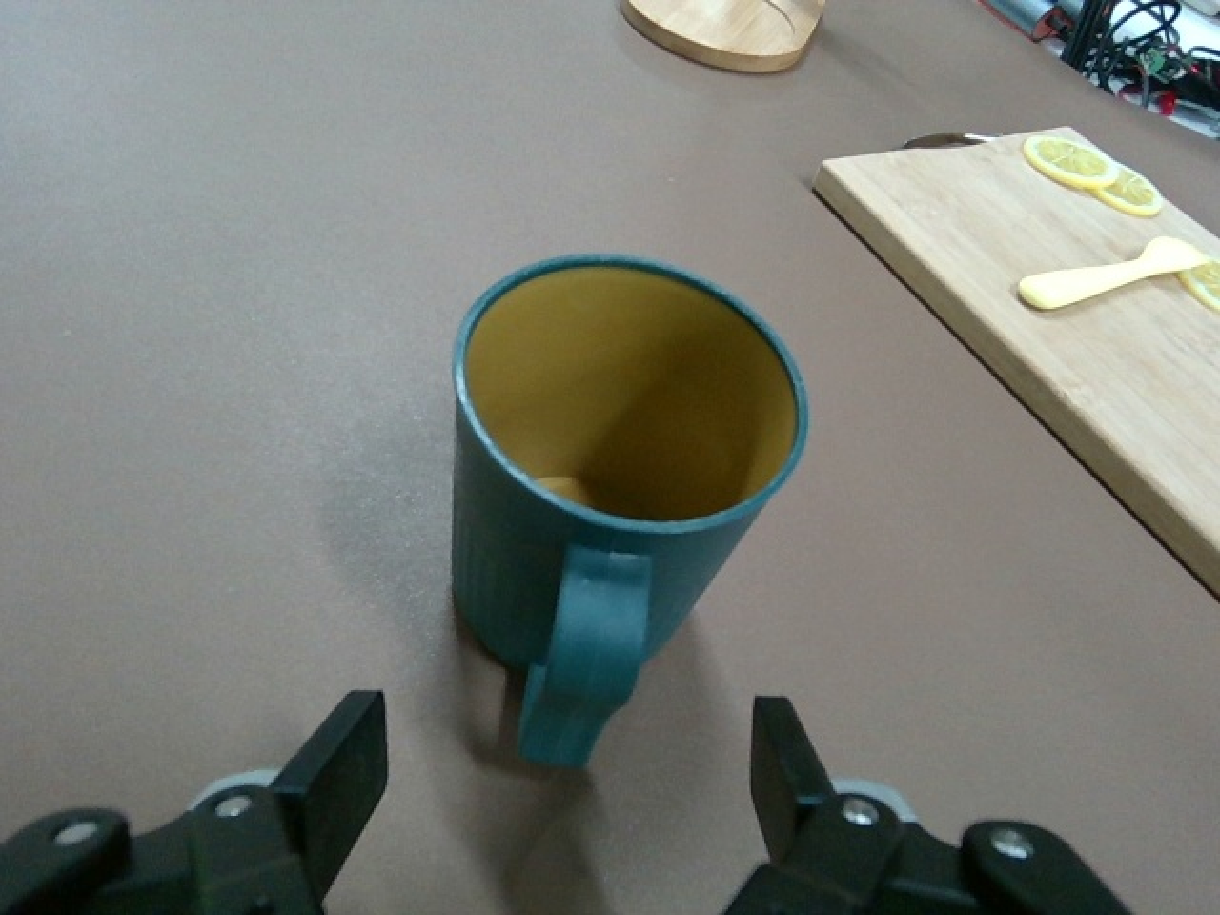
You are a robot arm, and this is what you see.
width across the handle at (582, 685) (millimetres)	18
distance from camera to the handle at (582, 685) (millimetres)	142
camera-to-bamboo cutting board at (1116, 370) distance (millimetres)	349
